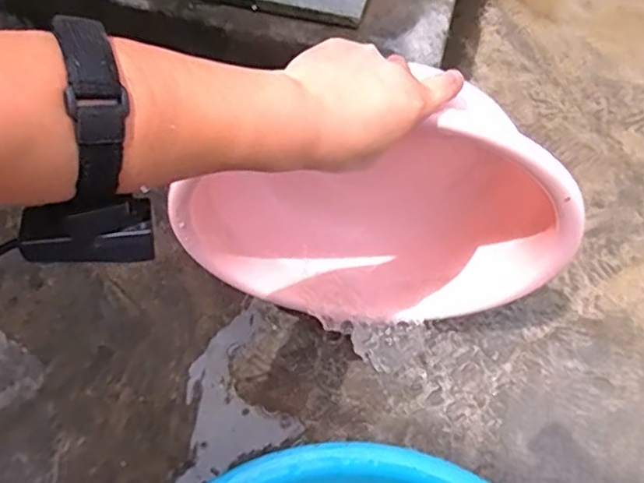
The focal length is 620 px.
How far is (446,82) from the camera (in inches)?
16.35

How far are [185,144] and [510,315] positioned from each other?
59.7 cm

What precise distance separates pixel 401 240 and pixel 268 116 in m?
0.414

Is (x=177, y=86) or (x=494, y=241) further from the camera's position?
(x=494, y=241)

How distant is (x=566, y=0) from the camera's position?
1130 mm

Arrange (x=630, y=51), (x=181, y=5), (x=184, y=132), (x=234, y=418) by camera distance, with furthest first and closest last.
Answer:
(x=630, y=51), (x=181, y=5), (x=234, y=418), (x=184, y=132)

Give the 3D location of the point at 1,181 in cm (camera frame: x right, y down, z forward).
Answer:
(-14.1, -2.7, 27.5)

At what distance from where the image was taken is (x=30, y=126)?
26.4 cm

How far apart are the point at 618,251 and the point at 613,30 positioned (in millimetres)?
458

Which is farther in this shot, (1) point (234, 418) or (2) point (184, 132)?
(1) point (234, 418)

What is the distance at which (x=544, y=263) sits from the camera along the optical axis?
0.586 m

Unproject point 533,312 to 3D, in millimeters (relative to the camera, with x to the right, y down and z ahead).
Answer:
(272, 91, 803)

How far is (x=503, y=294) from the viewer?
2.089ft

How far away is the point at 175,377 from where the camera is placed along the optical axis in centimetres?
75.0

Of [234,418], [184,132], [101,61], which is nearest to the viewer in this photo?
[101,61]

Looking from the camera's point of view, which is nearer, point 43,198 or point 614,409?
point 43,198

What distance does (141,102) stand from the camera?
295mm

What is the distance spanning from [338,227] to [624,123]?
54.1 centimetres

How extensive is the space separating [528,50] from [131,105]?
920 mm

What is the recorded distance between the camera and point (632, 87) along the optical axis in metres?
1.012

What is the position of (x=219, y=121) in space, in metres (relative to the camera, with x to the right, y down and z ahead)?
(-0.051, -0.061, 0.314)

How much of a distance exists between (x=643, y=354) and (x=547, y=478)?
208 mm

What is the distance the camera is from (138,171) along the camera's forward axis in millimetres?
314
